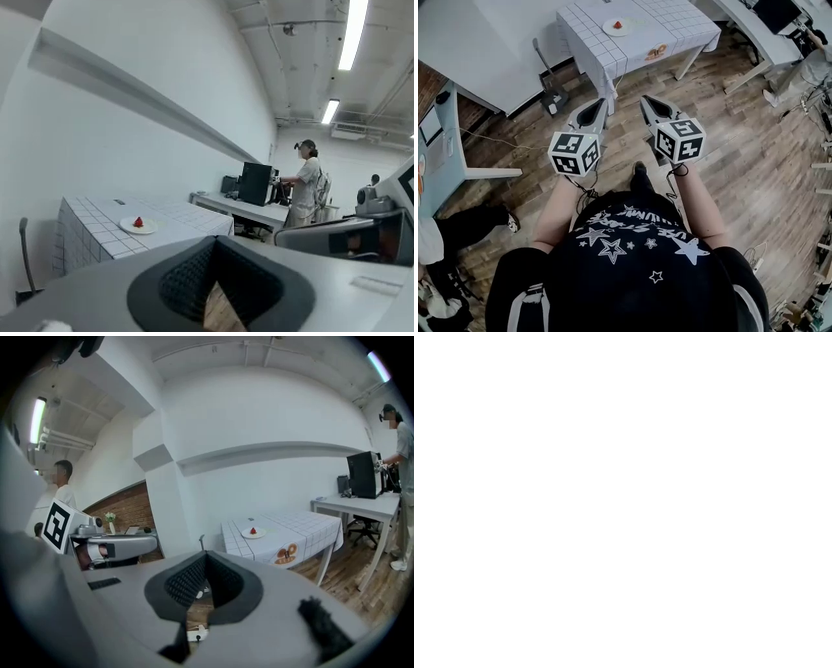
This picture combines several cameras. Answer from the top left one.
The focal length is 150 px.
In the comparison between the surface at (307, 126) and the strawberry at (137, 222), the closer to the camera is the strawberry at (137, 222).
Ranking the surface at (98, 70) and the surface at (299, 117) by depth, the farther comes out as the surface at (299, 117).
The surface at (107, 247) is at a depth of 16.5 inches.
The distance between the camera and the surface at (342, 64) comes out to 58.2 inches.
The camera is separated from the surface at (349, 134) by 134.5 inches.
